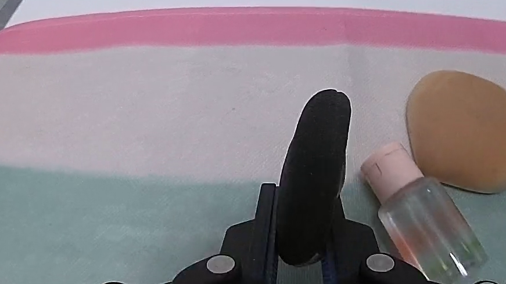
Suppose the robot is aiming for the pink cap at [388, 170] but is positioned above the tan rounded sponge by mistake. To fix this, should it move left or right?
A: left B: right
A
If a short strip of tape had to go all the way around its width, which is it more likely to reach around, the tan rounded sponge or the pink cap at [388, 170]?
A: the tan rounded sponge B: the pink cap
B
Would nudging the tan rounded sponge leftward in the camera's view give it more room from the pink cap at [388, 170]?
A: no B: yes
A
